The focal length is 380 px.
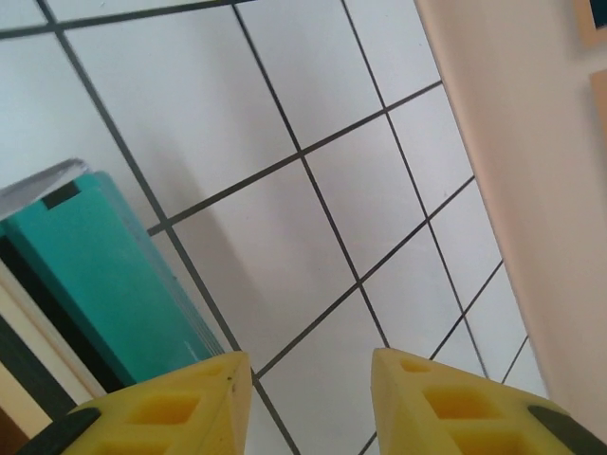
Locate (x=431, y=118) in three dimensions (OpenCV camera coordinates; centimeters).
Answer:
(11.7, -10.3, 34.1)

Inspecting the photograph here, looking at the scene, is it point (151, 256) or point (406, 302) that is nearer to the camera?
point (151, 256)

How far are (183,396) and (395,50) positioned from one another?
323mm

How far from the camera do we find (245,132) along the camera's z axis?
0.723 ft

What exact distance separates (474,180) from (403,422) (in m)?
0.36

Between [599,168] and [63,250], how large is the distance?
41.4 centimetres

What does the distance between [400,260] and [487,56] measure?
0.719 ft

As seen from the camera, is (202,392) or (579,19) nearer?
(202,392)

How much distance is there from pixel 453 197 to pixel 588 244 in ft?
0.49

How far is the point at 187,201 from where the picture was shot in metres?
0.20

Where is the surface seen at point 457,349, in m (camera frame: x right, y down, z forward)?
(0.140, 0.107, 0.337)

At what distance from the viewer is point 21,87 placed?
0.16 metres

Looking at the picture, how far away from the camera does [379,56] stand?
0.993ft

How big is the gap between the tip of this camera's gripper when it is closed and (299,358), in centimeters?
14.5

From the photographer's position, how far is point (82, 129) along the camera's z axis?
169mm

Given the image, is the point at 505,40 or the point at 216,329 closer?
the point at 216,329

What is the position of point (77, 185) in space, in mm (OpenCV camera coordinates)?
(-66, -14, 109)

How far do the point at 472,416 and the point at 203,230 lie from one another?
160mm

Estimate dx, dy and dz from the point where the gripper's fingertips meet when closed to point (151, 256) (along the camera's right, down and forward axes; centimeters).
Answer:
(-4.9, -2.7, 2.3)

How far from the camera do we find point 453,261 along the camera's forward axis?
0.34 meters

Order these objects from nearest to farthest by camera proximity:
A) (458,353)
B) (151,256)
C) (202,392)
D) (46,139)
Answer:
(202,392)
(151,256)
(46,139)
(458,353)

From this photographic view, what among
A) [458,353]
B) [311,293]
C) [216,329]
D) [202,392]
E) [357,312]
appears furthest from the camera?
[458,353]

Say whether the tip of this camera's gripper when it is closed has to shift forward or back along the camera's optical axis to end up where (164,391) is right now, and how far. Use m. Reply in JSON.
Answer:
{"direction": "back", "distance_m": 0.022}

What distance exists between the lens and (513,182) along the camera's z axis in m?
0.39

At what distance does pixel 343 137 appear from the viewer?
0.27 m

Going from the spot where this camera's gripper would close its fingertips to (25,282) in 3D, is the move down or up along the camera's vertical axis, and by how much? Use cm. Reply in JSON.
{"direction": "up", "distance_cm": 1.9}

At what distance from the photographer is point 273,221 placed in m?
0.23
